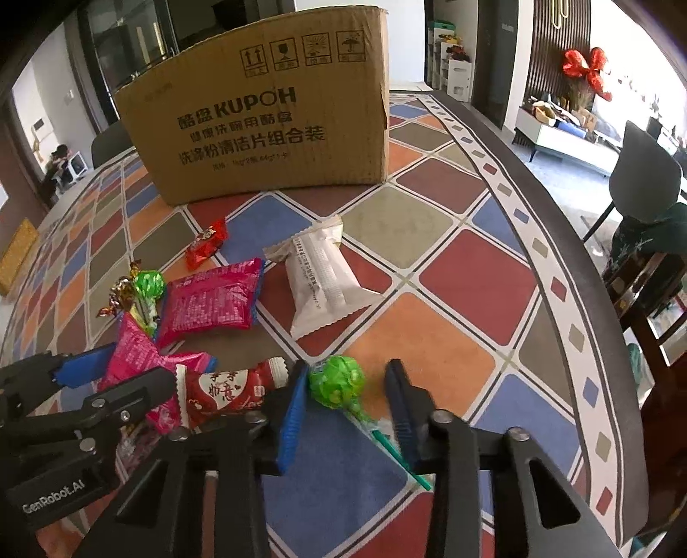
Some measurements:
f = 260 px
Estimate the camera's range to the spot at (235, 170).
Roughly 195 millimeters.

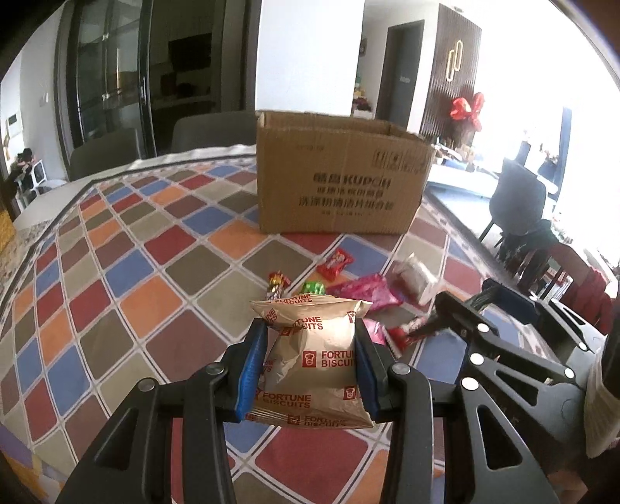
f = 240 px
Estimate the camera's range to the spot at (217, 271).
Roughly 272 millimeters.

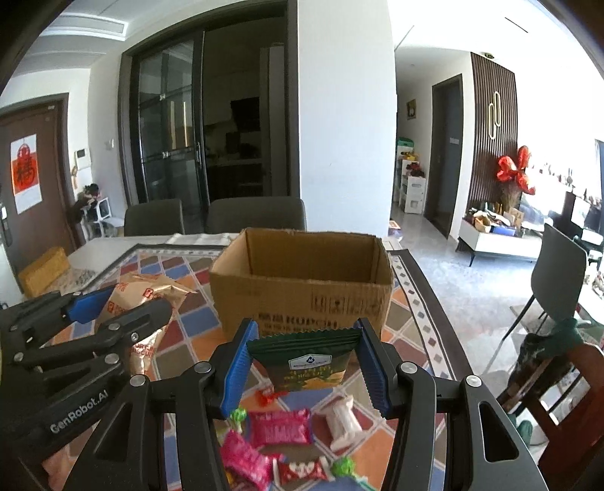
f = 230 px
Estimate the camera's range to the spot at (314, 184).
Roughly 1400 millimeters.

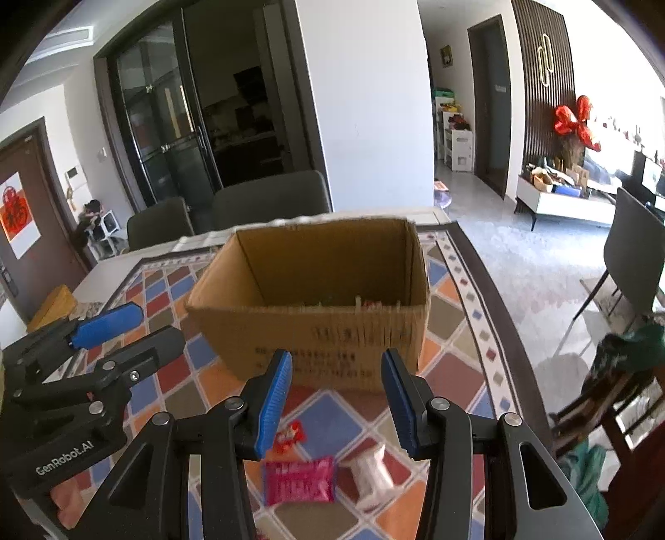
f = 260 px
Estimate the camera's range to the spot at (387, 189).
Roughly 1341 millimeters.

